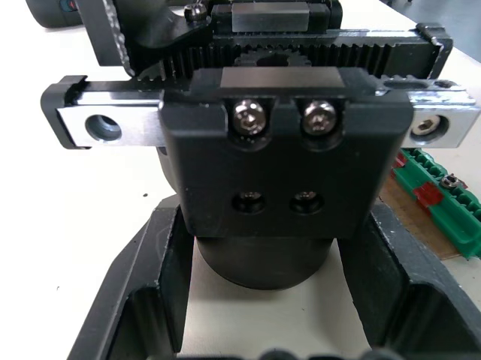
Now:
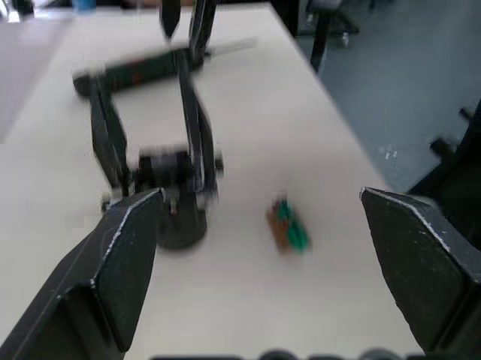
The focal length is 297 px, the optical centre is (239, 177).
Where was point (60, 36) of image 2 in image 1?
out of view
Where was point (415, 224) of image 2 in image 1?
on the gripper
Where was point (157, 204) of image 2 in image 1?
on the gripper
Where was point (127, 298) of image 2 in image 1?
on the gripper
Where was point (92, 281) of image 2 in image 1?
on the gripper
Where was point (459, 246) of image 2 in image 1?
on the gripper
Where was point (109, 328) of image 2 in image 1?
on the gripper
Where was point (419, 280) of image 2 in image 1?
on the gripper
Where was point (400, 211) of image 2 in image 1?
on the gripper
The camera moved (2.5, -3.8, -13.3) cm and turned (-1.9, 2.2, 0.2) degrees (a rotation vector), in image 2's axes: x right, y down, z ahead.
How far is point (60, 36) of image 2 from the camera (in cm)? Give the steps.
Same point in image 1: out of view, so can't triangulate
Estimated depth ≈ 52.7 cm
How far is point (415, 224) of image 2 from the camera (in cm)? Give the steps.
Same point in image 1: it moves with the camera, so can't triangulate
Estimated depth ≈ 7.1 cm
